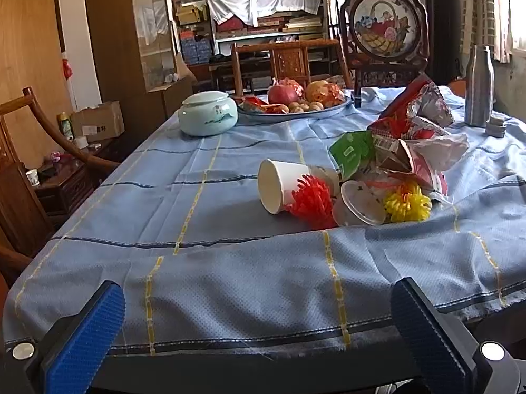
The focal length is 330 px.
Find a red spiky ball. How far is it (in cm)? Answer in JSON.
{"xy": [313, 199], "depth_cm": 32.9}
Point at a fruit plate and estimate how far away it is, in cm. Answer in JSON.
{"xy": [294, 106], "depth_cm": 80.4}
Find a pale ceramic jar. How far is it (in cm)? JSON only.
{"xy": [207, 112], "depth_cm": 69.5}
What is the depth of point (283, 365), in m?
0.212
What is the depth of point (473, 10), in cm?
122.2
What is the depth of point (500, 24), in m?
1.123
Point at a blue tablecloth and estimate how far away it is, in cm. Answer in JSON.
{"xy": [205, 265], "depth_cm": 28.0}
